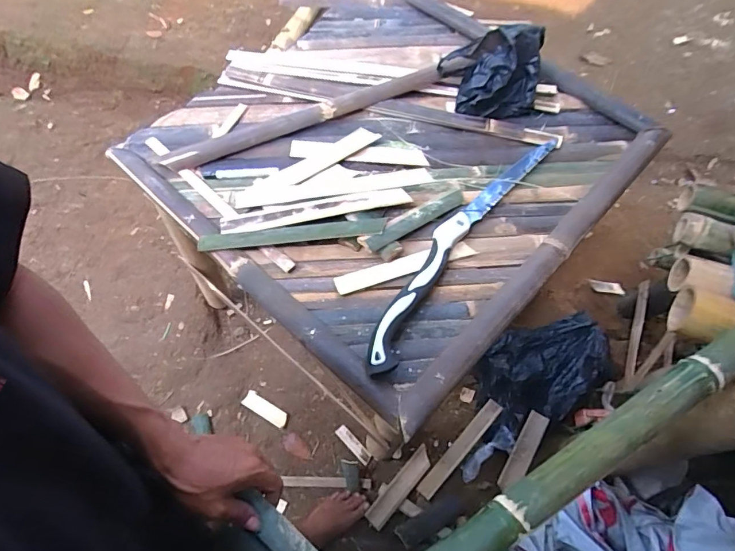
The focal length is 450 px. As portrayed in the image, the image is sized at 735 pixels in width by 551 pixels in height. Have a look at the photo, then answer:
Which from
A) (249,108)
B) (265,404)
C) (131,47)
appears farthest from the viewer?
(131,47)

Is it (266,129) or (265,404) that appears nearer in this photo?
(266,129)

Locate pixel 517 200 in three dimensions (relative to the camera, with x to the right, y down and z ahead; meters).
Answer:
(0.281, -0.140, 0.849)

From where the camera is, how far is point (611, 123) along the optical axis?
0.932 metres

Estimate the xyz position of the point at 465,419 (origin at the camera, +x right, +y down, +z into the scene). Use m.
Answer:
(0.275, 0.406, 1.273)

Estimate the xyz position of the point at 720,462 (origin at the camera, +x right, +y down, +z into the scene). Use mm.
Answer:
(824, 436, 1061)

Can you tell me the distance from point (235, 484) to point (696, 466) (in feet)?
3.789

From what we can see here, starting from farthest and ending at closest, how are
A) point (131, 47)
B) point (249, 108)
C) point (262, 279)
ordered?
1. point (131, 47)
2. point (249, 108)
3. point (262, 279)

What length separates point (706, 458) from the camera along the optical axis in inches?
42.55

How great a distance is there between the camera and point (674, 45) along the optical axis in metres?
2.143

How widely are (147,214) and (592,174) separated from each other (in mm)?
1400

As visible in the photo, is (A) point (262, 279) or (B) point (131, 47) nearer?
(A) point (262, 279)

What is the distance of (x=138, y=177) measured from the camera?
0.842 metres

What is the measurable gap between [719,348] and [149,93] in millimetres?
2259

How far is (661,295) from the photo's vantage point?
1301mm

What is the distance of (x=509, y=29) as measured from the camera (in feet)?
2.735

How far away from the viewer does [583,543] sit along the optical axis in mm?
928

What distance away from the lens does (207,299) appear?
1.452 metres

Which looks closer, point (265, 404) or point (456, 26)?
point (456, 26)

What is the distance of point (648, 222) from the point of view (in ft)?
5.559

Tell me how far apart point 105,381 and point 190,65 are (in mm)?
2008

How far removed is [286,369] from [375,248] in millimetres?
723

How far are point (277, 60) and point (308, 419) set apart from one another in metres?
0.941
